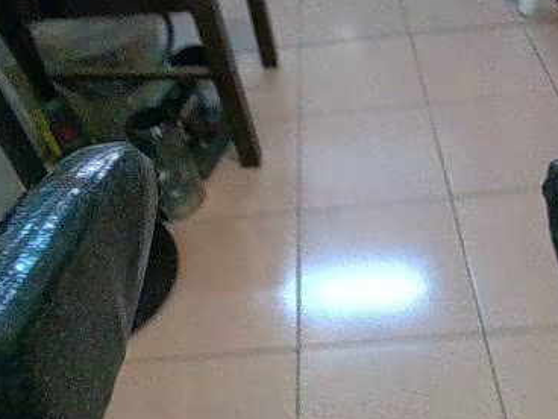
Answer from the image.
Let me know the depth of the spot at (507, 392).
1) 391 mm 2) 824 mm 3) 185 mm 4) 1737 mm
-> 2
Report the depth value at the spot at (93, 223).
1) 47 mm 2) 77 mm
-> 2
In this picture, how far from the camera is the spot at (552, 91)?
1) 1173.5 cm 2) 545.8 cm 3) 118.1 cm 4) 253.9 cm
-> 3
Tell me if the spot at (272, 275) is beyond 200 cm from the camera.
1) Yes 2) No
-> 2
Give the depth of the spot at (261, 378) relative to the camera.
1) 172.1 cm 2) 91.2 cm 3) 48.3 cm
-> 2
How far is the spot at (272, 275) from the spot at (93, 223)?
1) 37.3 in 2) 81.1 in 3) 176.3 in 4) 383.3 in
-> 1
